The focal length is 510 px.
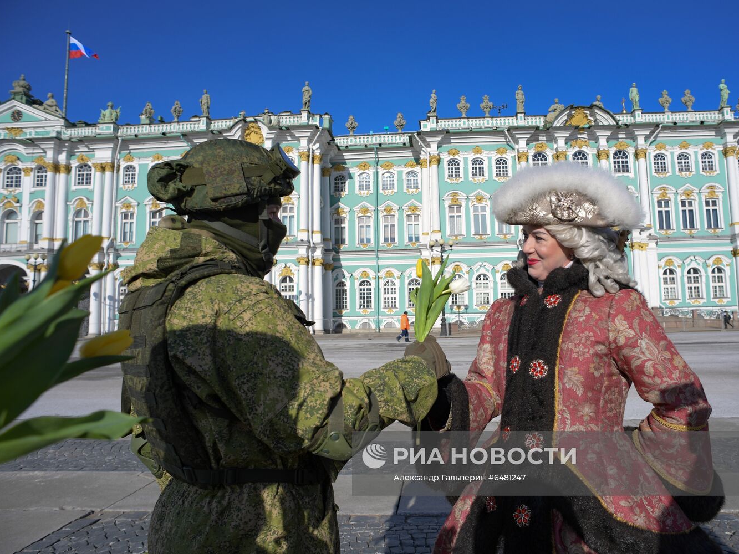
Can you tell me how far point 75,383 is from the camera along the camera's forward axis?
10213 mm

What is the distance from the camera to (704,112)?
33205 millimetres

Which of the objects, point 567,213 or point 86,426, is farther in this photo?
point 567,213

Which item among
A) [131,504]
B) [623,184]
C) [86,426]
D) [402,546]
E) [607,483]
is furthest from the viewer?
[131,504]

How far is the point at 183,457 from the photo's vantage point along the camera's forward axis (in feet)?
5.05

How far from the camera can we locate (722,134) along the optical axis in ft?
106

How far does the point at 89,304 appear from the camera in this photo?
2998 centimetres

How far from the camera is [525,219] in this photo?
2.26m

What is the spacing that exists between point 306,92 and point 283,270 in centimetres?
1211

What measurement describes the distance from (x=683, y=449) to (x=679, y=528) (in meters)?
0.26

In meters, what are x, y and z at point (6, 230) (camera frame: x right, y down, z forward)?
(-24.13, -3.11, 34.07)

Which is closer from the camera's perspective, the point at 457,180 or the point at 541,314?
the point at 541,314

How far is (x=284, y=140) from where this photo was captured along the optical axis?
33081 mm

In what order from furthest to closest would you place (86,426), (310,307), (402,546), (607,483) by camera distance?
(310,307)
(402,546)
(607,483)
(86,426)

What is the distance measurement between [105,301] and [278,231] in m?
34.1

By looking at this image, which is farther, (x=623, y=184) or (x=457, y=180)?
(x=457, y=180)

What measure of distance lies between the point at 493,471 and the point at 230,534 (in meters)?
1.07

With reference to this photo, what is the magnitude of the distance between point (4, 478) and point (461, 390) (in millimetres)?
4795

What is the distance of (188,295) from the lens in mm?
1509

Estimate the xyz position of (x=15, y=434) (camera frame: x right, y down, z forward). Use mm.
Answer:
(-368, 163, 533)

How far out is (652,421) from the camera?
187 cm

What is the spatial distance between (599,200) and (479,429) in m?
1.08

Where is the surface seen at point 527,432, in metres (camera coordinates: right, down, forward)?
(0.63, 0.62, 2.06)
